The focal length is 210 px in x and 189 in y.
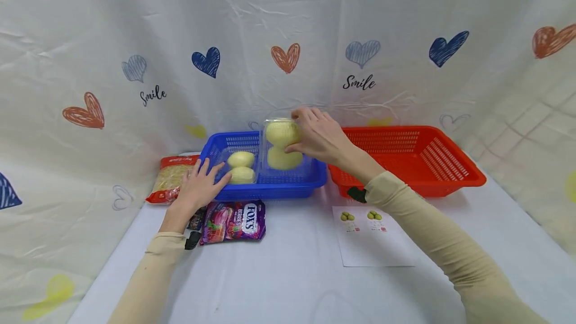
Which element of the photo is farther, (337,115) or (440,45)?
(337,115)

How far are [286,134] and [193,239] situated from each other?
31.8 cm

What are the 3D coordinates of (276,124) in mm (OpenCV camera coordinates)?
(-9, -87, 445)

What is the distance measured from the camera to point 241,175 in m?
0.593

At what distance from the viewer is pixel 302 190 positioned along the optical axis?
22.79 inches

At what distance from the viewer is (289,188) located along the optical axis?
22.81 inches

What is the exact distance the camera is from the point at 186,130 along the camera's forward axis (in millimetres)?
734

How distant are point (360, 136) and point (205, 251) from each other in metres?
0.593

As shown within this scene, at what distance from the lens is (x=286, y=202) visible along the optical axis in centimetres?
58.3

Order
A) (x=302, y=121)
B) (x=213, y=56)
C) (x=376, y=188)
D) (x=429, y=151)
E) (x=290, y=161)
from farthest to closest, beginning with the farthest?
1. (x=429, y=151)
2. (x=213, y=56)
3. (x=290, y=161)
4. (x=302, y=121)
5. (x=376, y=188)

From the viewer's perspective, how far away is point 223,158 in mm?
681

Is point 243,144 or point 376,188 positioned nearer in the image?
point 376,188

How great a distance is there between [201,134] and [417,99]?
2.296 ft

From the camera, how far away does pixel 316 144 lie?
0.394 meters

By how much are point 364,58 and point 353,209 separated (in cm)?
43.8

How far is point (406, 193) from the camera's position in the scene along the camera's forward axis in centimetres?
33.1

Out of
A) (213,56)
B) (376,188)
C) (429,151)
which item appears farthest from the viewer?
(429,151)

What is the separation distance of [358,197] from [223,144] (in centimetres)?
46.6

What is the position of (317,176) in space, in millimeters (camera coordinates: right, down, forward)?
(94, 43, 548)

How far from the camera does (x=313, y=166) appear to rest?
1.791ft

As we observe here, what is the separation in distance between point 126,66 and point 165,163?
12.30 inches

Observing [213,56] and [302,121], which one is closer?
[302,121]

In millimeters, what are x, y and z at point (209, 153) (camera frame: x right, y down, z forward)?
(-216, -30, 641)
